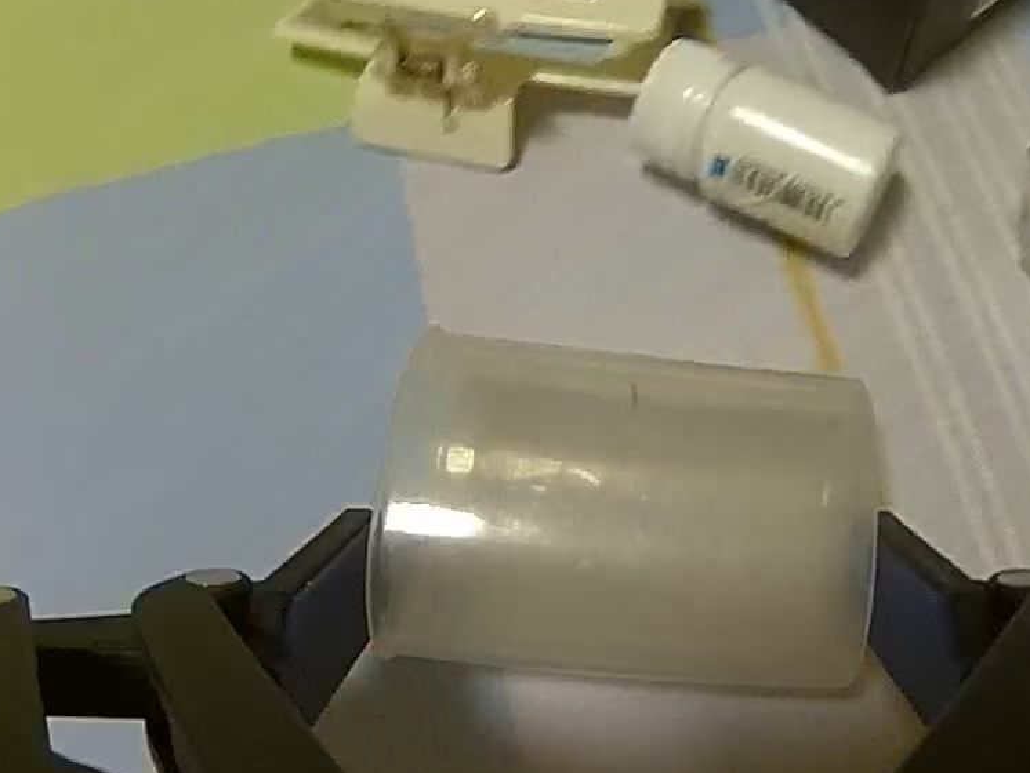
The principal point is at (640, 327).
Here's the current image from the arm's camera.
Give the white pill bottle's coordinates in the camera frame, in m, with axes x right, y down, z forward. (0.026, -0.024, 0.183)
